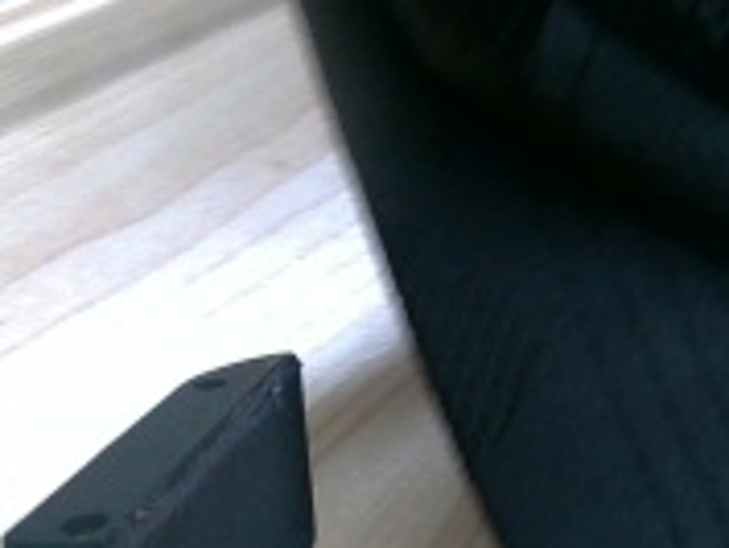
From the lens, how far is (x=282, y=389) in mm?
88

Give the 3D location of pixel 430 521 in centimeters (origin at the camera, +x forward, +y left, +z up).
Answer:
(17.9, -1.3, -5.0)

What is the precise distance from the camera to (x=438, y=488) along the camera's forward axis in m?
0.183

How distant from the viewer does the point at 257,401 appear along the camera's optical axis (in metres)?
0.084

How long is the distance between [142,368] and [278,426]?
0.358ft

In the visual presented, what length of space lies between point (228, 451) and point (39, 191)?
14.7cm

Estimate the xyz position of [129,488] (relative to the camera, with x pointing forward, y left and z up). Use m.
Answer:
(0.071, 0.017, -0.016)

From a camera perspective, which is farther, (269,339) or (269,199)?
(269,199)

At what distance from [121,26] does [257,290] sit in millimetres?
82

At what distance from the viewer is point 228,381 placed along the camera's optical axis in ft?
0.294

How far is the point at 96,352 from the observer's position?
0.625 ft

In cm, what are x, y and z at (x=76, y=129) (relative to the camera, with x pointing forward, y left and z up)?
(22.2, 6.2, 3.1)

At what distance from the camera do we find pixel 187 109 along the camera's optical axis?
231 millimetres

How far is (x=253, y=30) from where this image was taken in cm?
25.0

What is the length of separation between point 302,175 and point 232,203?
1.9cm

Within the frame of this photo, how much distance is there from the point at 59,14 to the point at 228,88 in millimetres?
42

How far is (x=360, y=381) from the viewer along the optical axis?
0.195m

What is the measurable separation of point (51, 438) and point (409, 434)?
0.067m

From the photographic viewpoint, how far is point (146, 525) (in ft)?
0.220
